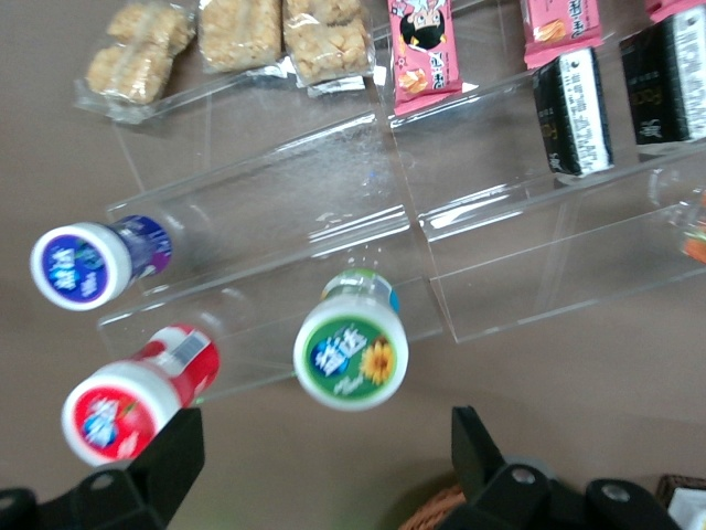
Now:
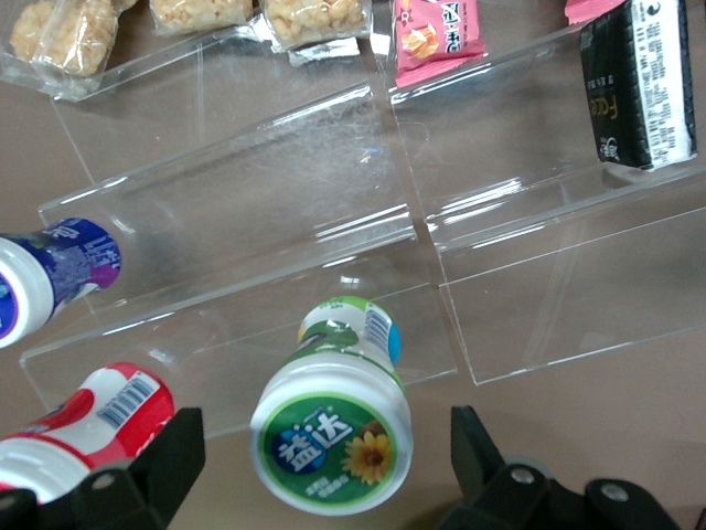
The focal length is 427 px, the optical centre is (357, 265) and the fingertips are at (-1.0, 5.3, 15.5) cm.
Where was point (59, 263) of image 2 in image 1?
[134, 245]
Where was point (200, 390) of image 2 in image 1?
[241, 346]
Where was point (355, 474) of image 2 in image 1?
[368, 375]
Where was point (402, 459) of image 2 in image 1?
[400, 364]
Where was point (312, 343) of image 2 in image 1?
[336, 292]
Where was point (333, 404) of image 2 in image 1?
[354, 322]
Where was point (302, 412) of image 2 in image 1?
[333, 329]
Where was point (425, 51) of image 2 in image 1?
[417, 88]
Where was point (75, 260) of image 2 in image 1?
[143, 245]
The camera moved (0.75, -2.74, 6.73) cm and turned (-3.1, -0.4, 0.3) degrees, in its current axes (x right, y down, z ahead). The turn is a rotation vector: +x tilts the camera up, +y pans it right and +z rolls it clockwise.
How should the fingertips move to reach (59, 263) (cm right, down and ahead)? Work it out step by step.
Match in image 1: (134, 245)
Lens distortion: small
Without the rotation = (134, 245) rotated by (3.1, 0.4, -0.3) degrees = (137, 223)
Disparity in x = 137 - 59 = 78 px
Pixels from centre = 137 - 357 = -220 px
Depth = (focal length * move right - pixels from centre * move ahead) / disparity = (427 * 0.75 - (-220) * 6.73) / 78 = (320.25 - (-1480.6)) / 78 = 1800.85 / 78 = 23.1 cm
Right of the camera: about -16.4 cm
Down from the camera: about -0.1 cm
Offset = (right, down, depth) - fingertips = (-16.4, -0.1, 23.1) - (-1.0, 5.3, 15.5) = (-15.4, -5.4, 7.6) cm
Between the fingers? no
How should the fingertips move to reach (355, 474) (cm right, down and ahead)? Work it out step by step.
Match in image 1: (368, 375)
Lens distortion: small
Without the rotation = (368, 375) rotated by (3.1, 0.4, -0.3) degrees = (371, 351)
Disparity in y = 351 - 474 = -123 px
Pixels from centre = 351 - 265 = 86 px
Depth = (focal length * move down - pixels from centre * move ahead) / disparity = (427 * (-2.74) - 86 * 6.73) / (-123) = (-1169.98 - 578.78) / (-123) = -1748.76 / (-123) = 14.2 cm
Right of the camera = (x - centre x) * depth / focal length = (355 - 357) * 14.2 / 427 = -0.1 cm
Down from the camera = (y - centre y) * depth / focal length = (474 - 265) * 14.2 / 427 = 7.0 cm
Offset = (right, down, depth) - fingertips = (-0.1, 7.0, 14.2) - (-1.0, 5.3, 15.5) = (0.9, 1.7, -1.3) cm
Between the fingers? maybe
